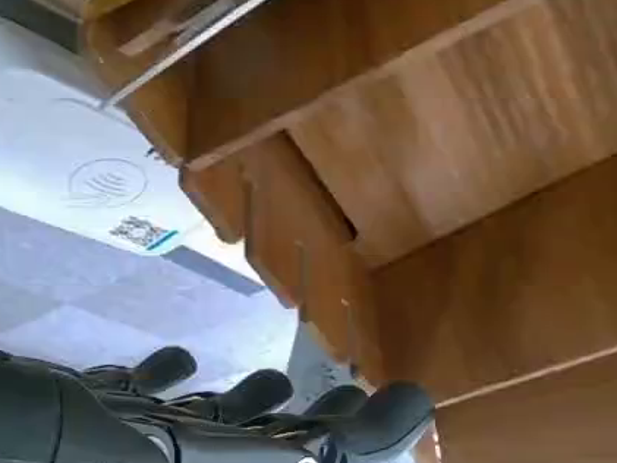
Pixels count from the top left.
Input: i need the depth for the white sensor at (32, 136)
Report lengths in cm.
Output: Roughly 20.4 cm.
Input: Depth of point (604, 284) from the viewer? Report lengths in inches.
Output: Estimated at 6.7 in.
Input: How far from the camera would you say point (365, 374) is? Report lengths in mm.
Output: Estimated at 188 mm.
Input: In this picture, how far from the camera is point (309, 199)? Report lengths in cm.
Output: Close to 19.8 cm.
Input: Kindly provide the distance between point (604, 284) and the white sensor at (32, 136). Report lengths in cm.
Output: It comes to 17.7 cm.
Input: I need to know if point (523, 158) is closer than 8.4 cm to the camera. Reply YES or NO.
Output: NO
